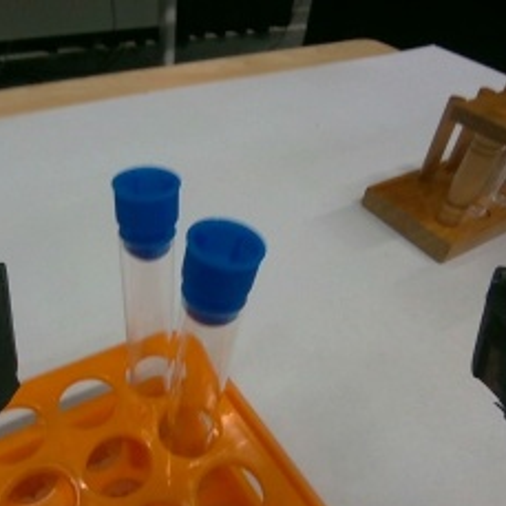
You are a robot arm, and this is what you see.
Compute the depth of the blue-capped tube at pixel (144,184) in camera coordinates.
117 millimetres

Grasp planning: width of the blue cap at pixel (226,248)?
14 millimetres

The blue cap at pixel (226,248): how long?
23 millimetres

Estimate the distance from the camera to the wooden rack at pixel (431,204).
305 millimetres

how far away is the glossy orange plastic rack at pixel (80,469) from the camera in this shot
131 millimetres

